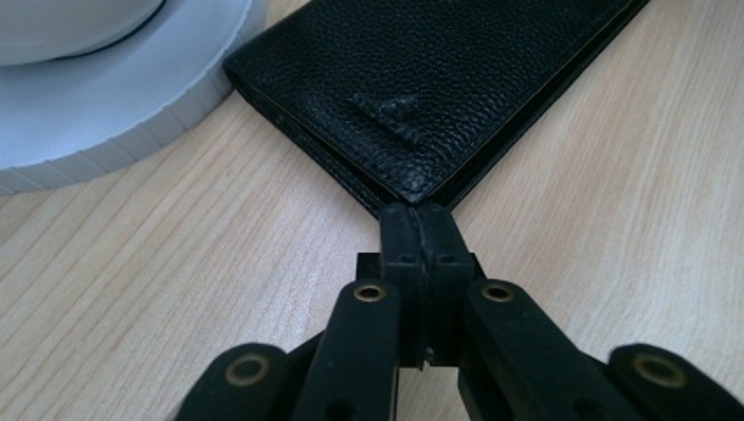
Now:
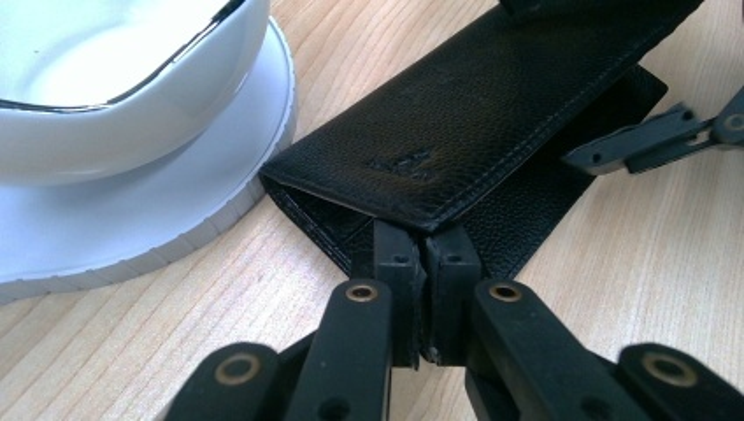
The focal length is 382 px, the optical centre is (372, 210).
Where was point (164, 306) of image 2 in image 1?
[131, 201]
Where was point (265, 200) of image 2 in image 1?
[233, 96]
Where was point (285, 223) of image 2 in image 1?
[254, 118]
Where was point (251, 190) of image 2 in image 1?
[216, 82]
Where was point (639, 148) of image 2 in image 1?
moved
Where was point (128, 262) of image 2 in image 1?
[89, 154]
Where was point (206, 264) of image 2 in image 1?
[173, 160]
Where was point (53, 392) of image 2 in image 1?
[26, 282]
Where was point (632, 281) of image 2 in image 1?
[637, 163]
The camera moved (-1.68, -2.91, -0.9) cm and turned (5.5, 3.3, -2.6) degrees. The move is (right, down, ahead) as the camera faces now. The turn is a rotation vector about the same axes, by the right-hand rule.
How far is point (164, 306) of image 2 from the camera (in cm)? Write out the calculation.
Match in image 1: (131, 201)
Lens distortion: small
Corrected for the turn = (131, 201) rotated by (-5.5, -3.3, 2.6) degrees = (99, 226)
Shift in y = 226 - 306 = -80 px
Pixels from centre = 226 - 210 = 16 px
Depth = (focal length * move down - pixels from centre * move ahead) / shift = (382 * (-2.91) - 16 * (-0.9)) / (-80) = (-1111.62 - (-14.4)) / (-80) = -1097.22 / (-80) = 13.7 cm
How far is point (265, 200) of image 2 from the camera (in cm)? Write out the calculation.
Match in image 1: (233, 96)
Lens distortion: small
Corrected for the turn = (233, 96) rotated by (-5.5, -3.3, 2.6) degrees = (216, 126)
Shift in y = 126 - 200 = -74 px
Pixels from centre = 126 - 210 = -84 px
Depth = (focal length * move down - pixels from centre * move ahead) / shift = (382 * (-2.91) - (-84) * (-0.9)) / (-74) = (-1111.62 - 75.6) / (-74) = -1187.22 / (-74) = 16.0 cm
